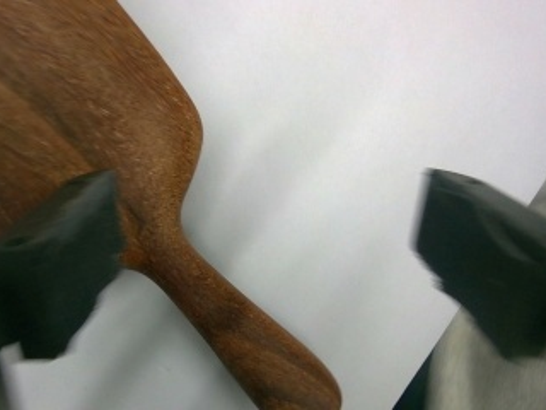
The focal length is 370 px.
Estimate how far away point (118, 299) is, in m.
0.14
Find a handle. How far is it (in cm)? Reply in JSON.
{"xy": [285, 380], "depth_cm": 12.7}
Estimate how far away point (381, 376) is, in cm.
17.1
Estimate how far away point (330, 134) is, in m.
0.17
